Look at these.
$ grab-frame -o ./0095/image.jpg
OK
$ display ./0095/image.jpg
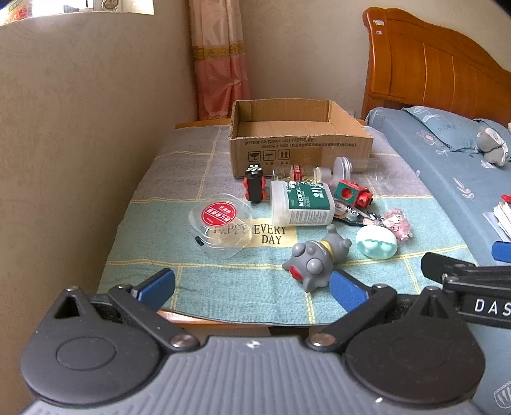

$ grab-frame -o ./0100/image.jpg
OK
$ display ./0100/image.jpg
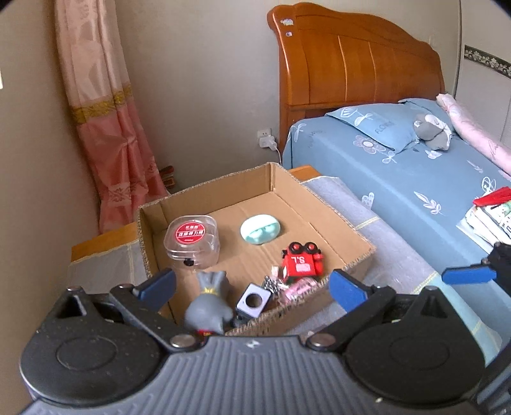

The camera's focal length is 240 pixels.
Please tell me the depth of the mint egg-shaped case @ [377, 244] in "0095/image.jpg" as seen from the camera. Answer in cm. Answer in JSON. {"estimate_cm": 26.7}
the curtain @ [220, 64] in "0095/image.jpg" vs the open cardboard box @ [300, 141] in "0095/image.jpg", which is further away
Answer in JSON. {"estimate": "curtain"}
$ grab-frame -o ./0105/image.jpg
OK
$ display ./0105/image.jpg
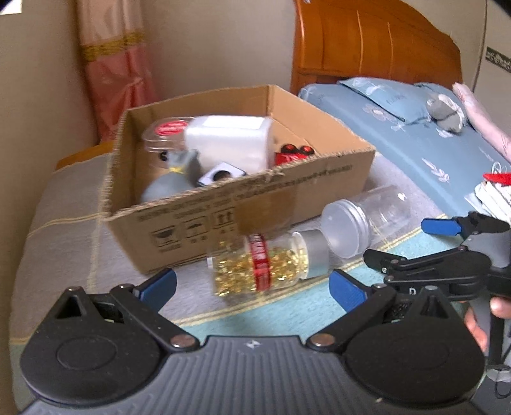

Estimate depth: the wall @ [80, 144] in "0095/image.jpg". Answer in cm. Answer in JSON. {"estimate_cm": 29.7}
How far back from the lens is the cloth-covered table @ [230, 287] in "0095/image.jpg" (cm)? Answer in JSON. {"estimate_cm": 25.8}
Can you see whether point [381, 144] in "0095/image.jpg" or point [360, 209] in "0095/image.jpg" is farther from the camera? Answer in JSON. {"estimate": "point [381, 144] in \"0095/image.jpg\""}
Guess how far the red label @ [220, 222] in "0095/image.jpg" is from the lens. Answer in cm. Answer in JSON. {"estimate_cm": 28.1}
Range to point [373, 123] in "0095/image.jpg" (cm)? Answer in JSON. {"estimate_cm": 105.0}
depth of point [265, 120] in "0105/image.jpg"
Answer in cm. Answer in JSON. {"estimate_cm": 21.4}
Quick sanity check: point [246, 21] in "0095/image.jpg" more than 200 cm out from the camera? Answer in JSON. {"estimate": false}
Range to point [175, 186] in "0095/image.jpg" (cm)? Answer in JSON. {"estimate_cm": 40.1}
